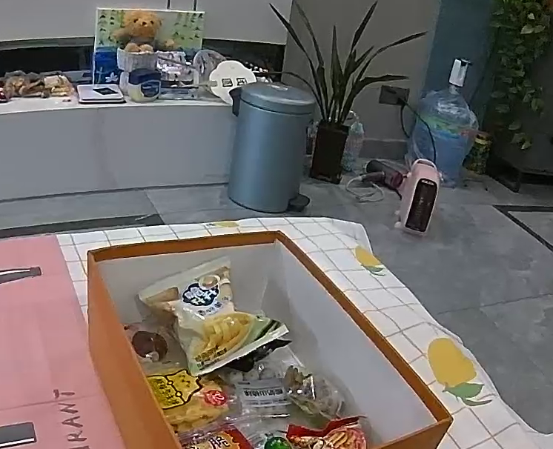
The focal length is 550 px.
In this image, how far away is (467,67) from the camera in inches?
98.27

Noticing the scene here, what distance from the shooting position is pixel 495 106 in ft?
8.629

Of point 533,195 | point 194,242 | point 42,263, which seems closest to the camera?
point 194,242

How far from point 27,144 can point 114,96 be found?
1.062 ft

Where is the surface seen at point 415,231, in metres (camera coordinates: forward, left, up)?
(1.920, -0.492, -0.012)

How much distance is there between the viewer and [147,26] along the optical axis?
1.770 m

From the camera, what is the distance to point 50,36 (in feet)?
5.520

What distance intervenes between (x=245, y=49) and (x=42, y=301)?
5.394 feet

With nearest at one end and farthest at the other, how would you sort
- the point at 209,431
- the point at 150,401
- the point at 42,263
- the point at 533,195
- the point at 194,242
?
the point at 150,401 < the point at 209,431 < the point at 194,242 < the point at 42,263 < the point at 533,195

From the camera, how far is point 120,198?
5.732ft

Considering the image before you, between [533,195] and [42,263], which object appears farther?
[533,195]

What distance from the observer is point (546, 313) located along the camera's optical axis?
1.619 m

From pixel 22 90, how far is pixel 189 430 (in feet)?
5.114

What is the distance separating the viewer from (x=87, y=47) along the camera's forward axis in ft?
5.863

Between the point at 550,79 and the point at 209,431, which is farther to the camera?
the point at 550,79

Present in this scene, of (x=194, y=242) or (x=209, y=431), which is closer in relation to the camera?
(x=209, y=431)

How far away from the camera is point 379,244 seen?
1.772m

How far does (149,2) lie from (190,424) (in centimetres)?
168.6

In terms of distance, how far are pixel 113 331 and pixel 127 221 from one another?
4.100ft

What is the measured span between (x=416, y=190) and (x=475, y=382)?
4.169 feet

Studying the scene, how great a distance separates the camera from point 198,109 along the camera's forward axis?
177.0 cm

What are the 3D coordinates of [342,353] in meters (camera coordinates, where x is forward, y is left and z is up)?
(0.511, -0.065, -0.119)

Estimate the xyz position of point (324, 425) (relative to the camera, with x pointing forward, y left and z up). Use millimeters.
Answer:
(464, -46, -174)
